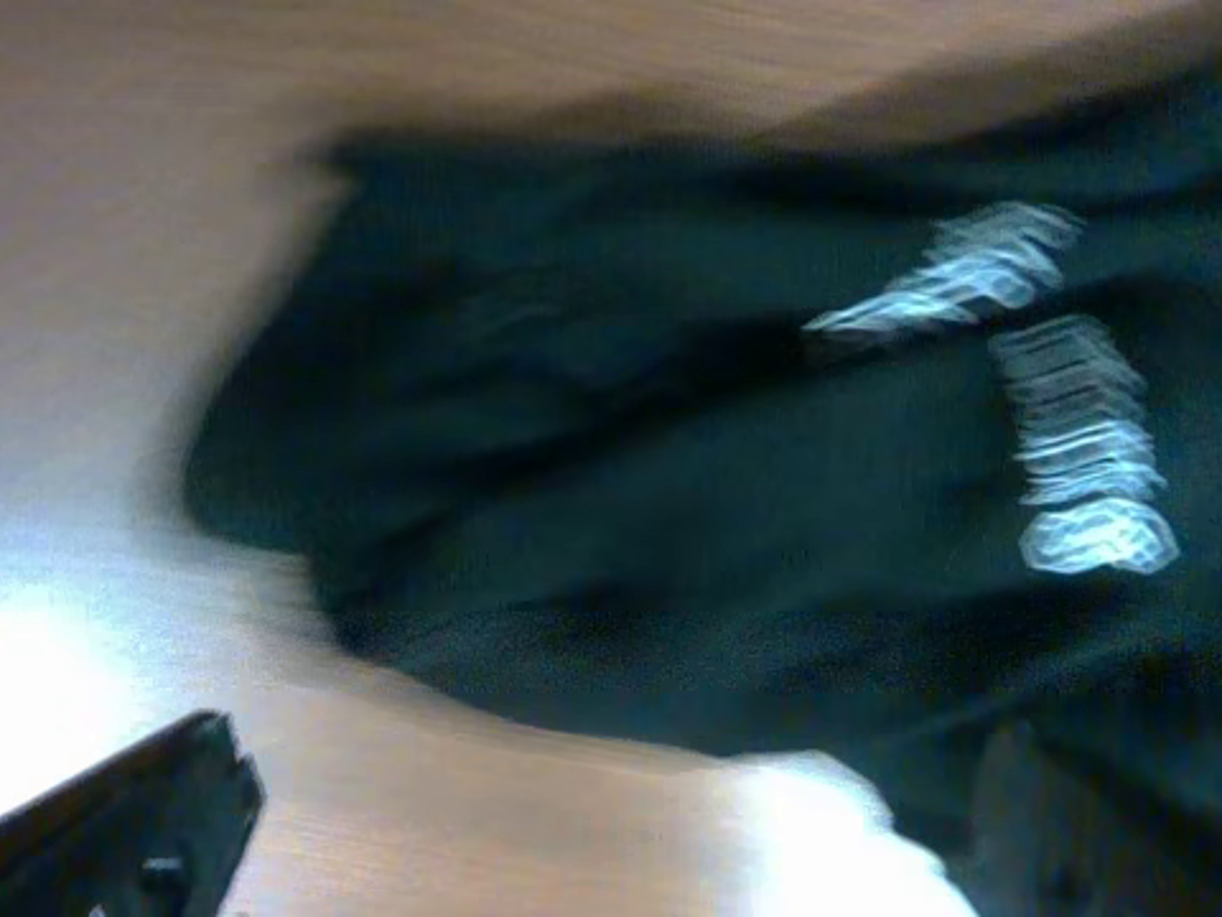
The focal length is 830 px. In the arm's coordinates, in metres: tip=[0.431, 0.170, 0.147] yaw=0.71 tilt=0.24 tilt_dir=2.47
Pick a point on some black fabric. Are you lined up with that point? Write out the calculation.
Black fabric: at (650, 523)
Where the gripper would land: (636, 499)
Gap right in the picture ≈ 0.004 m
Gap up in the picture ≈ -0.006 m
Picture right, in the arm's axes = (cos(yaw), sin(yaw)) = (cos(0.71), sin(0.71)) = (0.758, 0.652)
Picture up, in the arm's axes = (-sin(yaw), cos(yaw)) = (-0.652, 0.758)
Move = gap right × picture right + gap up × picture up = 0.004 × (0.758, 0.652) + (-0.006) × (-0.652, 0.758) = (0.007, -0.002) m
Target = tip + move = (0.431, 0.170) + (0.007, -0.002) = (0.438, 0.168) m
Length of the move = √(0.007² + (-0.002)²) = 0.007 m
Lined up (within 0.02 m)? 0.007 < 0.02, so yes
